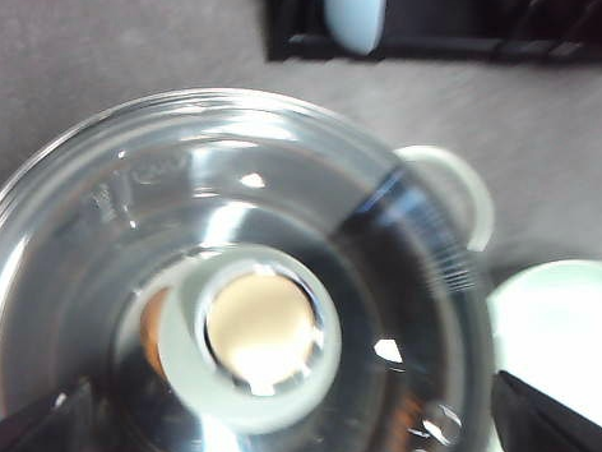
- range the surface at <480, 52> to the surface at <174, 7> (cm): 25.0
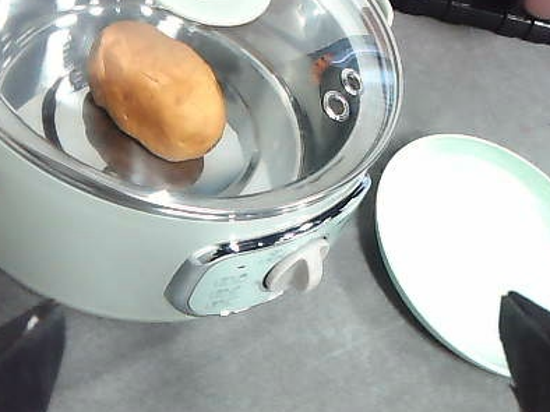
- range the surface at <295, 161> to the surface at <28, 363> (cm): 32.7
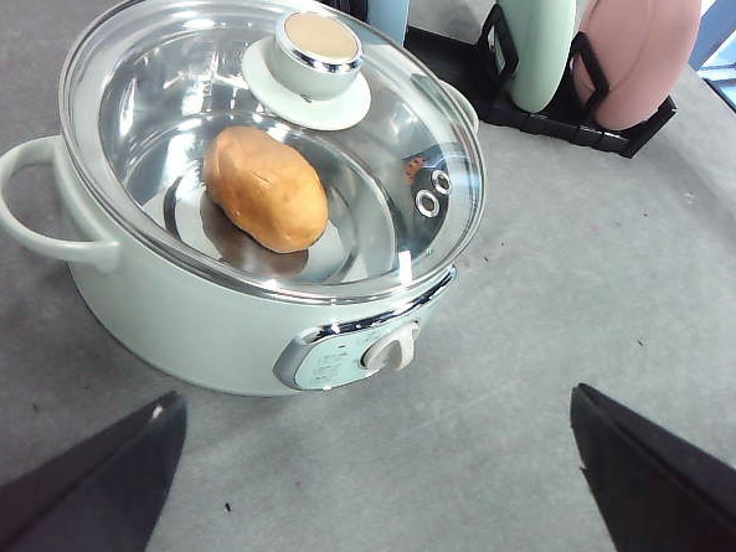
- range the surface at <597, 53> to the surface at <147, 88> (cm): 52.8
